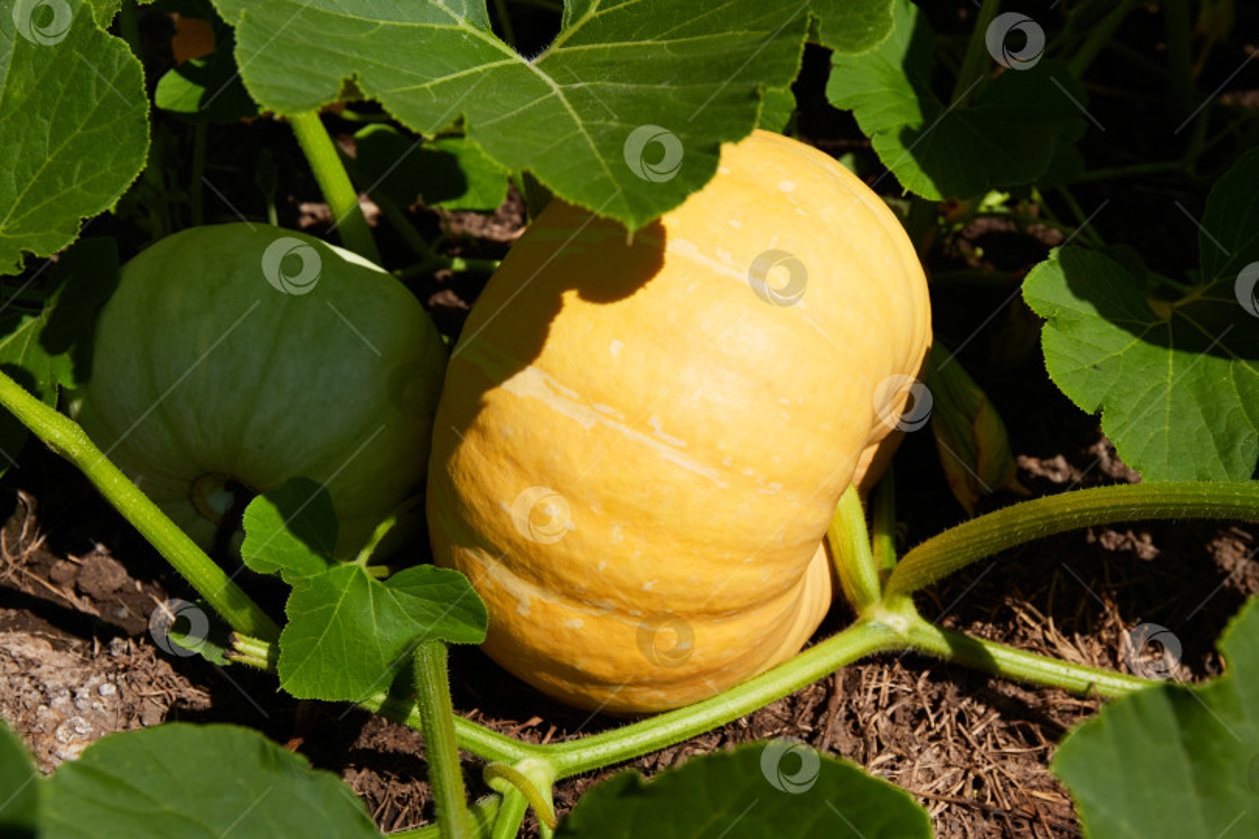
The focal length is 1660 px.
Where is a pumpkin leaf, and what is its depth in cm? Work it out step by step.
Location: (347, 602)
Edges: (244, 521), (477, 642)
Apparent size = sqrt((477 - 244)^2 + (642 - 521)^2) = 263 px
Real size ≈ 12.6 cm
Depth = focal length * real size / apparent size = 1660 * 12.6 / 263 = 79.5 cm
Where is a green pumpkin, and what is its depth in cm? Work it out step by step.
Location: (261, 376)
Edges: (94, 351), (435, 404)
Apparent size = sqrt((435 - 94)^2 + (404 - 351)^2) = 345 px
Real size ≈ 18.4 cm
Depth = focal length * real size / apparent size = 1660 * 18.4 / 345 = 88.5 cm
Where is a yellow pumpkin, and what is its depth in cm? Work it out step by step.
Location: (675, 424)
Edges: (521, 676), (838, 163)
Apparent size = sqrt((838 - 521)^2 + (676 - 163)^2) = 603 px
Real size ≈ 29.8 cm
Depth = focal length * real size / apparent size = 1660 * 29.8 / 603 = 82.0 cm
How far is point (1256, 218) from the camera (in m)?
0.871
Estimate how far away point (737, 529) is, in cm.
81.6
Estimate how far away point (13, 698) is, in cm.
87.2
